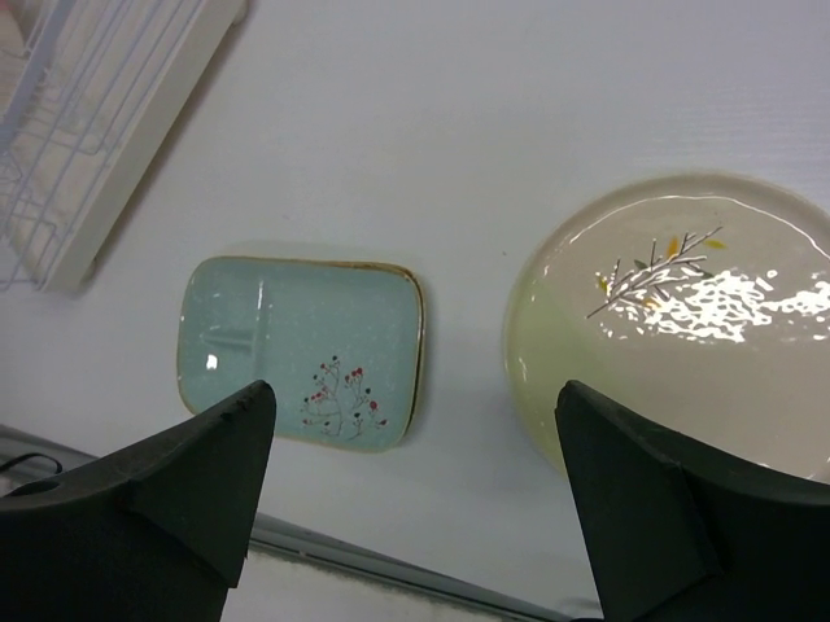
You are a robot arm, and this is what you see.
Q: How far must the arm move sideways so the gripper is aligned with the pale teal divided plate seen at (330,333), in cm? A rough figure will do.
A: From here, 7 cm left.
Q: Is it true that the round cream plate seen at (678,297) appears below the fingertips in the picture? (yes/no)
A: No.
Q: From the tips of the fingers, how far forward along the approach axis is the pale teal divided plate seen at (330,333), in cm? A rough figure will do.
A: The pale teal divided plate seen at (330,333): 17 cm.
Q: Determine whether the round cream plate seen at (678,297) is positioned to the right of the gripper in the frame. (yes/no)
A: Yes.
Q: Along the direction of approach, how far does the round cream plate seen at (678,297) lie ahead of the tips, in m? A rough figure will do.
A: Something like 0.13 m.
